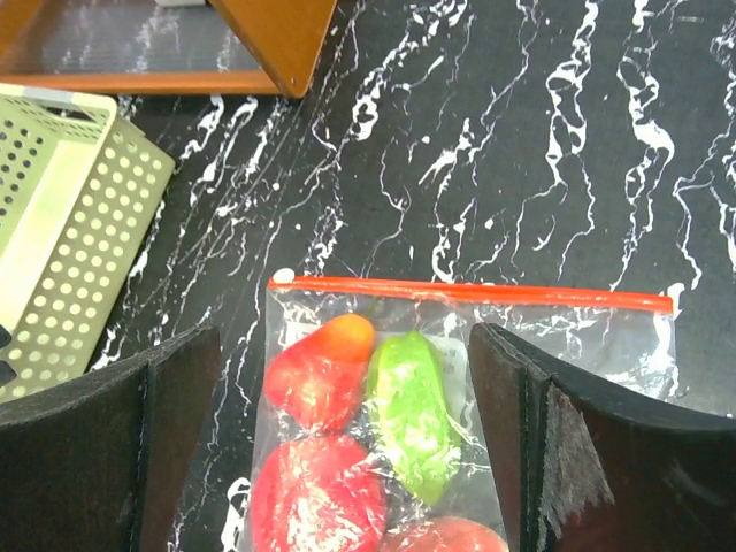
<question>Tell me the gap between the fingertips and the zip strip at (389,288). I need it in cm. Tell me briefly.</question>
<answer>About 18.5 centimetres straight-line.</answer>
